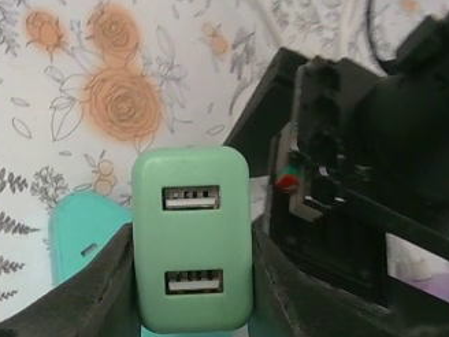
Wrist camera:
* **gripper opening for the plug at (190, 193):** 2.5 cm
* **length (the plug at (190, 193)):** 3.9 cm
